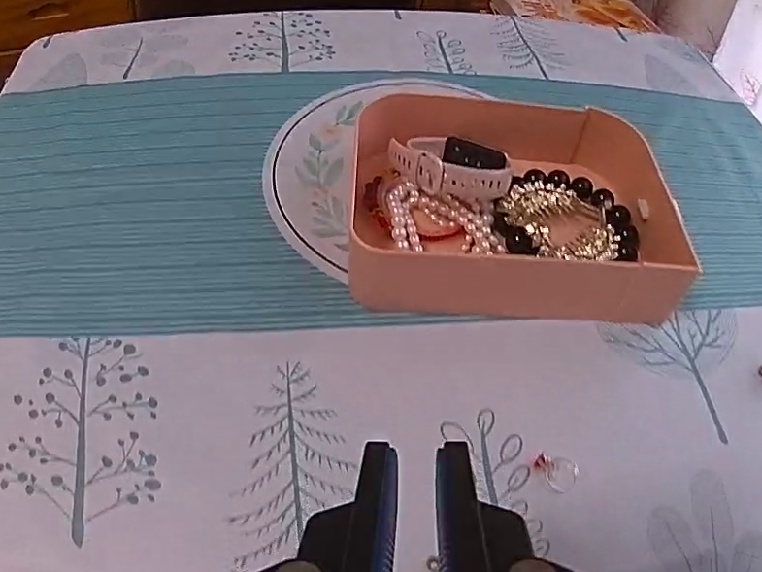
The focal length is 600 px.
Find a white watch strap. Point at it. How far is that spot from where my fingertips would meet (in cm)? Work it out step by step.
Where the fingertips would meet: pixel (418, 452), depth ≈ 13.1 cm
White watch strap: pixel (414, 156), depth ≈ 31.4 cm
Forward = object depth - fingertip depth = 31.4 - 13.1 = 18.3 cm
Right of the fingertips ≈ -0.2 cm
Down from the fingertips ≈ -10.9 cm
Total distance = sqrt(forward^2 + right^2 + down^2) = sqrt(18.3^2 + (-0.2)^2 + (-10.9)^2) = 21.3 cm
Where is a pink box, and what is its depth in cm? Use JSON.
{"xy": [592, 143], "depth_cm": 36.5}
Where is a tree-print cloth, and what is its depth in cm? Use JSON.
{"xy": [129, 388], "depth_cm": 25.4}
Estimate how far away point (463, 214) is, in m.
0.32
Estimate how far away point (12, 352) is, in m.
0.25
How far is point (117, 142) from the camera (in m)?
0.35
